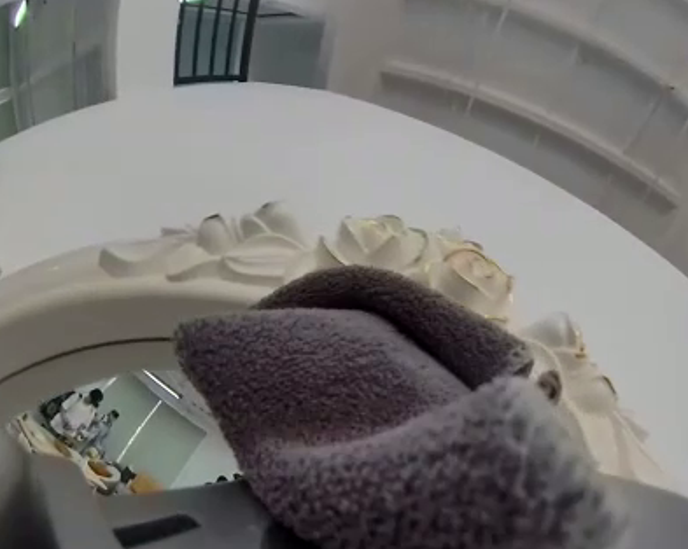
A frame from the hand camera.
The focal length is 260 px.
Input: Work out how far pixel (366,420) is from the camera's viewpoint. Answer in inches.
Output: 2.6 inches
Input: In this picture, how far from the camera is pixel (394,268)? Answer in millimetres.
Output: 115 millimetres
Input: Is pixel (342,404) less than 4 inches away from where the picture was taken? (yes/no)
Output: yes
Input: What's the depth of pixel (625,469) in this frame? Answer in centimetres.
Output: 4.6 centimetres
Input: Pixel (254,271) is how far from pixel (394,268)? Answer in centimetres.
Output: 6.1 centimetres
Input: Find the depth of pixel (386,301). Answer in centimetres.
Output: 8.3 centimetres
